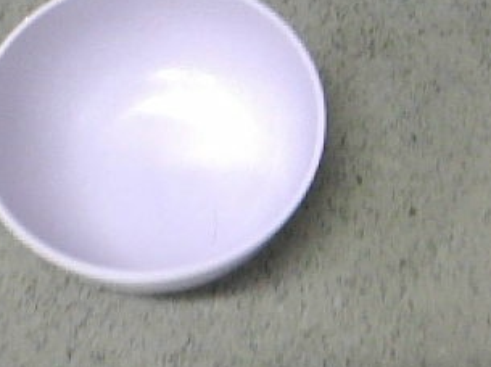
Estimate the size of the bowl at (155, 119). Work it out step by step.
Real size ≈ 13.4 cm
Opposite edges: (28, 247), (268, 8)
Apparent size = √((268 − 28)² + (247 − 8)²) = 339 px
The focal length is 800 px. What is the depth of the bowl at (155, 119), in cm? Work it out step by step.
Depth = focal length × real size / apparent size = 800 × 13.4 / 339 = 31.6 cm
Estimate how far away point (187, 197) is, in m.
0.342
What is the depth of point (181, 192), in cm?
34.3
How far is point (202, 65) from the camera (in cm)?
34.3
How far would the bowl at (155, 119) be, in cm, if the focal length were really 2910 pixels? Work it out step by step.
Depth = focal length × real size / apparent size = 2910 × 13.4 / 339 = 115.0 cm
